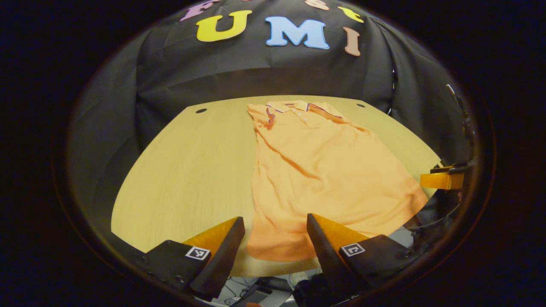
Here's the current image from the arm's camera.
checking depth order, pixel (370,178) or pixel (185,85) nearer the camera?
Pixel (370,178)
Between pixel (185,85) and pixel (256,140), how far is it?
About 27.0 inches
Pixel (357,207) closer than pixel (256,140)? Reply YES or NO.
YES
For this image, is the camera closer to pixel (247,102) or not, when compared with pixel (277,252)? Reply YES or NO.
NO
